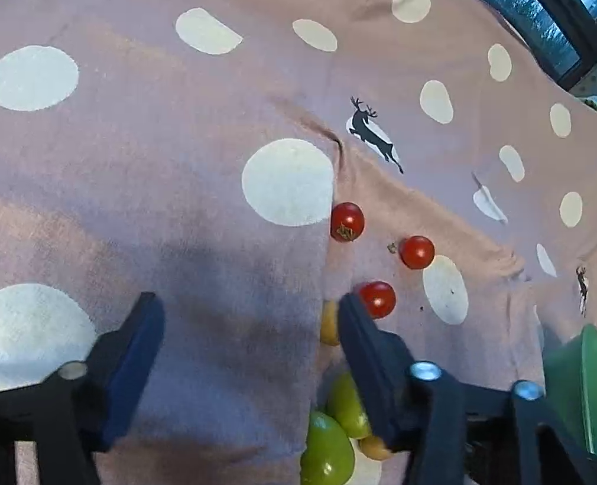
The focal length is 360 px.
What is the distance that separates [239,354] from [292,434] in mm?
46

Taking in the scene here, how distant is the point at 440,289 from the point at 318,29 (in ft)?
1.19

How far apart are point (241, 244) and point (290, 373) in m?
0.08

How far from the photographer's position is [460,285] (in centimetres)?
32.8

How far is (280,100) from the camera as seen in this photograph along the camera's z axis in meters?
0.28

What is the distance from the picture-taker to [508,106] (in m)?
0.53

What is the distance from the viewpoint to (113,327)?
15.1cm

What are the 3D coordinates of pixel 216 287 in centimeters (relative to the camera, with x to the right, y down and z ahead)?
(-4.2, 2.4, 18.6)

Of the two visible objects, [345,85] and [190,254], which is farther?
[345,85]

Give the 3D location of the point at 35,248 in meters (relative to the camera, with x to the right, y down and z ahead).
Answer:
(-0.126, 0.006, 0.142)

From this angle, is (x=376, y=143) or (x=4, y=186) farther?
(x=376, y=143)

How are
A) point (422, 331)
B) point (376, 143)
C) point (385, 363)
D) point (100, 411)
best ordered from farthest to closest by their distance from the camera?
point (376, 143), point (422, 331), point (385, 363), point (100, 411)

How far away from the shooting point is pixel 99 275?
157 mm

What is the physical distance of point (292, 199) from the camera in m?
0.23

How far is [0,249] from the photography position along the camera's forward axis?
130mm

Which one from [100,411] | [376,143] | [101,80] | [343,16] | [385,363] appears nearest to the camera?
[100,411]

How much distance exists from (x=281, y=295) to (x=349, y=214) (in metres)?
0.09

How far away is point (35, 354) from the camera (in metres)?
0.12

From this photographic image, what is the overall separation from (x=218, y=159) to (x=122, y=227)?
3.18 inches

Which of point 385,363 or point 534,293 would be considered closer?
point 385,363

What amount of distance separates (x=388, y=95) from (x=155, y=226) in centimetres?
35.7

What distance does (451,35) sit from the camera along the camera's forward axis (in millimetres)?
473

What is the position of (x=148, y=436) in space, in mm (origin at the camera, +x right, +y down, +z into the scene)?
(-57, 80, 123)
